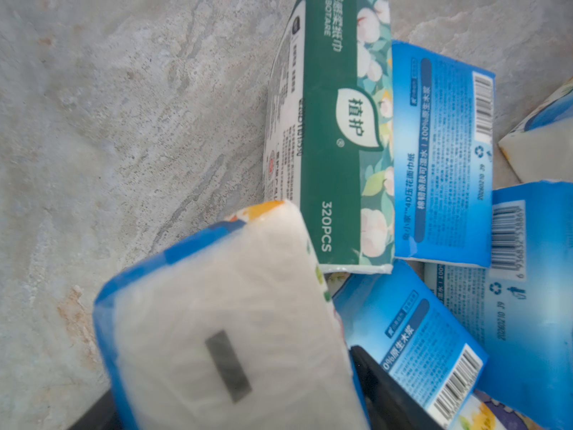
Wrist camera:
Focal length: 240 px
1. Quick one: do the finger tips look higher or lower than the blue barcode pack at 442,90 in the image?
In the image, the finger tips appear lower than the blue barcode pack at 442,90.
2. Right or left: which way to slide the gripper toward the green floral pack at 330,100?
Confirmed: right.
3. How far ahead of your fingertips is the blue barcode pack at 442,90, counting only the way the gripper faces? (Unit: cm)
Around 11.0 cm forward.
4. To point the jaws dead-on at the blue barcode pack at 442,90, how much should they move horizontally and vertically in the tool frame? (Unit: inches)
Move 4.7 in right and 3.4 in up.
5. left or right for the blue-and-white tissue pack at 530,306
I'm going with right.
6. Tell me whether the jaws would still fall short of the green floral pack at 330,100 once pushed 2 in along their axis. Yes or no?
Yes.
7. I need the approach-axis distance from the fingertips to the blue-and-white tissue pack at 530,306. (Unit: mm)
41 mm more.
